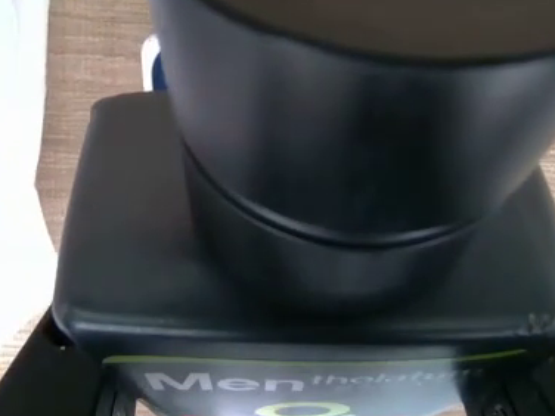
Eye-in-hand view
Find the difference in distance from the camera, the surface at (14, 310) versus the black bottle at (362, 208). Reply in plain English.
The surface at (14, 310) is 178 millimetres farther back.
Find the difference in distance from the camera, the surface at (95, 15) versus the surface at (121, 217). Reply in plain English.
The surface at (95, 15) is 167 millimetres farther back.
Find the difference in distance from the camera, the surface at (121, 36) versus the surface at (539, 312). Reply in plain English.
The surface at (121, 36) is 169 millimetres farther back.
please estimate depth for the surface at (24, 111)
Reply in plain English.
Estimated at 220 millimetres.
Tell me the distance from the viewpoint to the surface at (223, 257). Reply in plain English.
68 millimetres.
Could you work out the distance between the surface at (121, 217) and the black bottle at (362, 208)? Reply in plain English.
40 millimetres
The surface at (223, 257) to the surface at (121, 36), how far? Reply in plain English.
It's about 209 millimetres.
